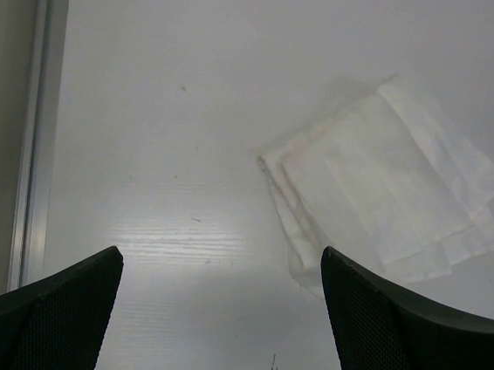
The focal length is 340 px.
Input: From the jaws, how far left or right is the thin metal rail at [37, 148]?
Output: 24.3 cm to the left.
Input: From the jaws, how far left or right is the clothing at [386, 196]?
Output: 19.6 cm to the right.
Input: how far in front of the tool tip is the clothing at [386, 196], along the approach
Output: 20.7 cm.
